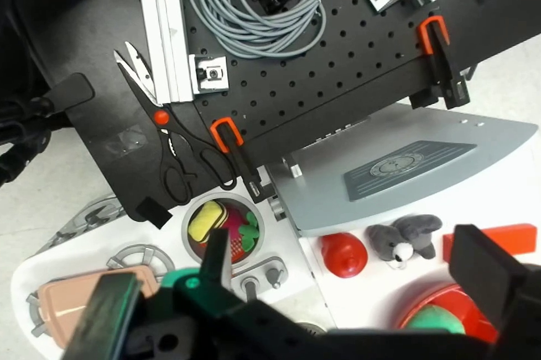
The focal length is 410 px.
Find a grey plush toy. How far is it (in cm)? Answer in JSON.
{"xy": [399, 239], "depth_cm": 38.5}
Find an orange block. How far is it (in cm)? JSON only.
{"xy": [514, 236], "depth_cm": 41.7}
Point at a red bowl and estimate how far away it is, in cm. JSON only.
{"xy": [450, 298], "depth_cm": 43.8}
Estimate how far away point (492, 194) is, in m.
0.412
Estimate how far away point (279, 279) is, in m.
0.787
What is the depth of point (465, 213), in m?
0.418
